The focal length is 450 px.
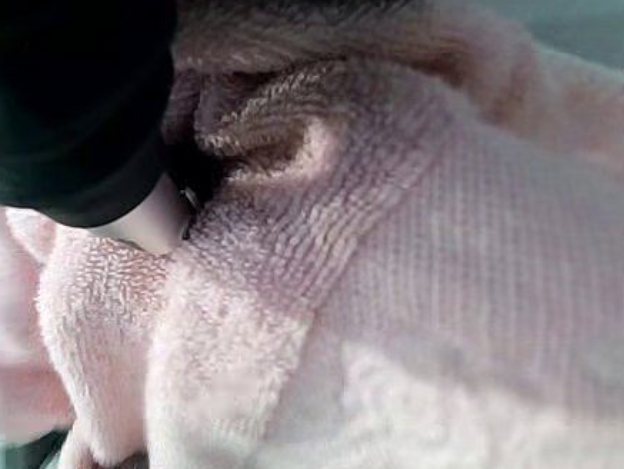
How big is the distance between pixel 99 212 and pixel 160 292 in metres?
0.026

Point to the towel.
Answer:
(484, 270)

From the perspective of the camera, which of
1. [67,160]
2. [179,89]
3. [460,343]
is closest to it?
[67,160]

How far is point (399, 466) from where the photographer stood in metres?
0.106

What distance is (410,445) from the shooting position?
10.4cm

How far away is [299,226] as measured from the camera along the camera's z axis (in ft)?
0.299

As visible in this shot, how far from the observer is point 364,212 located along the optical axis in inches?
3.63

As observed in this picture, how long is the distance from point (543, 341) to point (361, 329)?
0.117 feet

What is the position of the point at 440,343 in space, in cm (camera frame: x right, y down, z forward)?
(2.6, 2.3, 10.1)

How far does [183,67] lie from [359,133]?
0.113 ft

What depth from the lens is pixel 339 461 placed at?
107 millimetres

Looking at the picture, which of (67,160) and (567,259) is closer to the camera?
(67,160)

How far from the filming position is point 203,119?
83mm

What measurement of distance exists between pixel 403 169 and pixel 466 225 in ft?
0.057

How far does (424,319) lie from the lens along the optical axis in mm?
100

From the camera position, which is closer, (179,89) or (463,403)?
(179,89)

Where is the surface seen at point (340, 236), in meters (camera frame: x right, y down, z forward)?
(0.005, 0.000, 0.093)

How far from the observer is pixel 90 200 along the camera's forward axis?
2.64 inches
